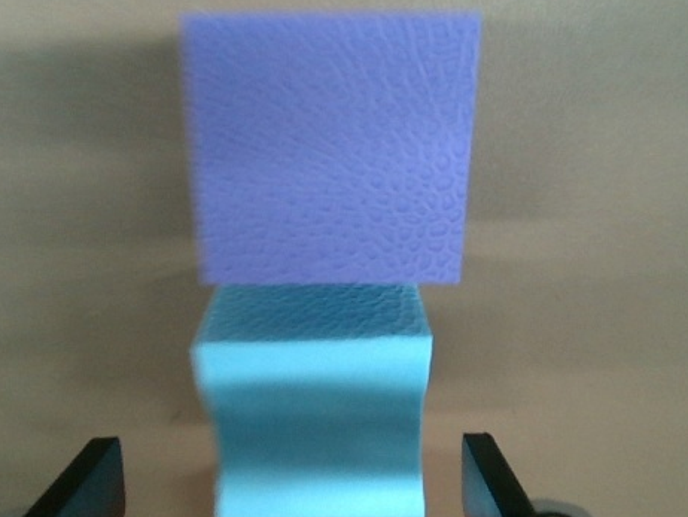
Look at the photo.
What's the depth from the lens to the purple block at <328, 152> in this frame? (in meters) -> 0.121 m.
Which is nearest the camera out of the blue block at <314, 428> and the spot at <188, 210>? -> The blue block at <314, 428>.
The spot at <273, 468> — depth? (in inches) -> 6.1 in.
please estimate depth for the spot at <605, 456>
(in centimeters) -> 23.5 cm.
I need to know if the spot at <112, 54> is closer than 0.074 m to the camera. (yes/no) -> No.
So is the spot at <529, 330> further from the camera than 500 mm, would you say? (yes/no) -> No.
